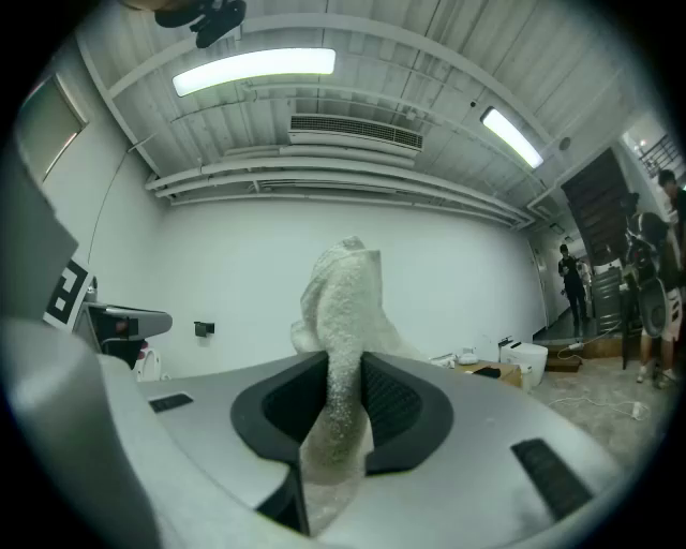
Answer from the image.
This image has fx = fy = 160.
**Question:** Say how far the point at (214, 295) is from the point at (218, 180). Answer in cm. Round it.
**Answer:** approximately 130cm

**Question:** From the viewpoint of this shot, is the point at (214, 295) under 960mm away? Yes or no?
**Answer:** no

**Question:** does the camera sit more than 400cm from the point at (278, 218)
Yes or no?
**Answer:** no

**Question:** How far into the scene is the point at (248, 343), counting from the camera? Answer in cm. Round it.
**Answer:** approximately 135cm

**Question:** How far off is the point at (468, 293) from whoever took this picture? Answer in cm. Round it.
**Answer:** approximately 187cm

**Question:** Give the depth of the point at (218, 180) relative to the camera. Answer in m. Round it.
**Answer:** approximately 1.44m

